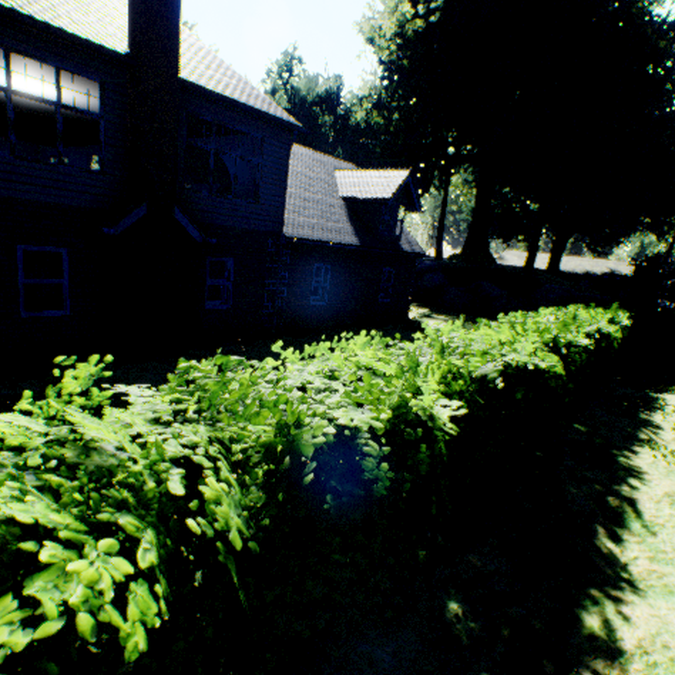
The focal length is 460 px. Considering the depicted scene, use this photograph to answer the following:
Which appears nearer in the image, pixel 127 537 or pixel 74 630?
pixel 74 630

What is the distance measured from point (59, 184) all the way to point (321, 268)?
32.7 ft

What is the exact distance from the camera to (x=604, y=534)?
21.7 feet

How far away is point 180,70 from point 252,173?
512cm

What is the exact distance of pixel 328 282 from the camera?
18.7 m

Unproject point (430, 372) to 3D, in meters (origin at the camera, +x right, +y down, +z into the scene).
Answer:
(1.15, 0.45, 5.64)

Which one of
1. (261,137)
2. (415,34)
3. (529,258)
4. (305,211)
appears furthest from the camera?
(415,34)

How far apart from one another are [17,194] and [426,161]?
4277 centimetres

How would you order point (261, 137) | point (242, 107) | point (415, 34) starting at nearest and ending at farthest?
point (242, 107) → point (261, 137) → point (415, 34)

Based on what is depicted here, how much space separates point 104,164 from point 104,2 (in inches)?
175

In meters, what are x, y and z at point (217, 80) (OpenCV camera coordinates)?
(-3.43, -7.23, 13.37)

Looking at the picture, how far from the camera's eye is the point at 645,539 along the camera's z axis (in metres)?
6.70

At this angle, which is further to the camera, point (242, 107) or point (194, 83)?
point (242, 107)

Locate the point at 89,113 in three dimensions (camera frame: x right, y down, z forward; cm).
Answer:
(-566, -505, 1059)

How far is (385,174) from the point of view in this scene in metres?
21.7

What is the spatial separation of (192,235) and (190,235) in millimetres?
104

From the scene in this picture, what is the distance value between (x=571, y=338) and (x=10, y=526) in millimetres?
9476

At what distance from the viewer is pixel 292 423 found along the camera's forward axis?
2.98 m

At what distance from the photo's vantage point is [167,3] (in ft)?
36.0

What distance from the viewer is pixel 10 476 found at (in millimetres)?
2047

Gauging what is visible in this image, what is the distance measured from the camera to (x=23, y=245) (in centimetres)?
1000

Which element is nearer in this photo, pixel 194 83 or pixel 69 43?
pixel 69 43

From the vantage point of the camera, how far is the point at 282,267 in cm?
1645
